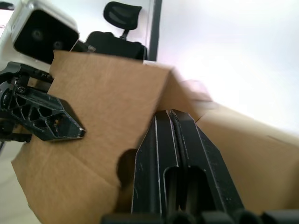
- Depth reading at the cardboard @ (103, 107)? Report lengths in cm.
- 10.4cm
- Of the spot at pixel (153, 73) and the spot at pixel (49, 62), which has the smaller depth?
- the spot at pixel (153, 73)
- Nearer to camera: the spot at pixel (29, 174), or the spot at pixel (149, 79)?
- the spot at pixel (149, 79)
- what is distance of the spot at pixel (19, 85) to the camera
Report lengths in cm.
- 13.4cm
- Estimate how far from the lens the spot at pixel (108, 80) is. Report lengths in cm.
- 10.8cm
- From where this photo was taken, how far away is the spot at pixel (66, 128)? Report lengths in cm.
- 10.9cm
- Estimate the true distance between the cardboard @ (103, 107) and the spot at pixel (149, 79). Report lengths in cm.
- 3.2cm
